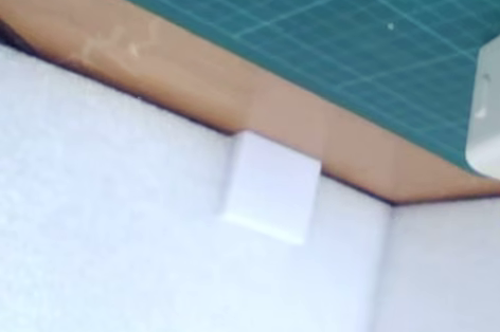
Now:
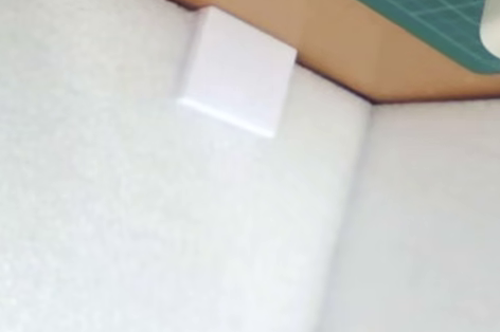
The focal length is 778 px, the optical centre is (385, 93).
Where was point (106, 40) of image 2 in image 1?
[160, 168]
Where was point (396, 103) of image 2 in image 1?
[413, 203]
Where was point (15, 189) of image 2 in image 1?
[88, 302]
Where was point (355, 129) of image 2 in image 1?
[377, 228]
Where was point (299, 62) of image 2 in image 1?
[324, 173]
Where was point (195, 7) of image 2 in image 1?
[232, 133]
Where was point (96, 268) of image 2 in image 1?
out of view
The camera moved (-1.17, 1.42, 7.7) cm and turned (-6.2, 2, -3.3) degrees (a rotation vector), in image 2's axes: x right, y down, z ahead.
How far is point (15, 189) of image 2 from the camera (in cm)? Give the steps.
In image 1: (88, 302)
Lens distortion: too large to triangulate
Depth by eye ≈ 42.3 cm
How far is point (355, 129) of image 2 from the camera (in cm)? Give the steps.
In image 1: (377, 228)
Lens distortion: small
With the camera's turn undone = (377, 228) rotated by (6.2, -2, 3.3) degrees = (345, 141)
Parallax in y = 141 − 129 = 12 px
Pixels from centre = 141 − 93 = 48 px
Depth = (focal length × move down − pixels from centre × move ahead) / parallax = (778 × 1.42 − 48 × 7.7) / 12 = (1104.76 − 369.6) / 12 = 735.16 / 12 = 61.3 cm
